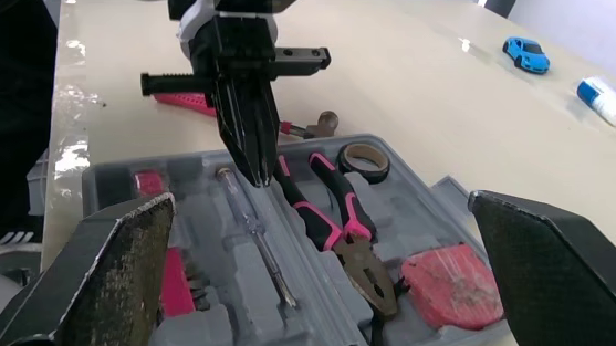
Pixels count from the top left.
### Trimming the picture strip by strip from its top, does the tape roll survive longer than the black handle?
no

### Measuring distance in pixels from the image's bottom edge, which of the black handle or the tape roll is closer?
the black handle

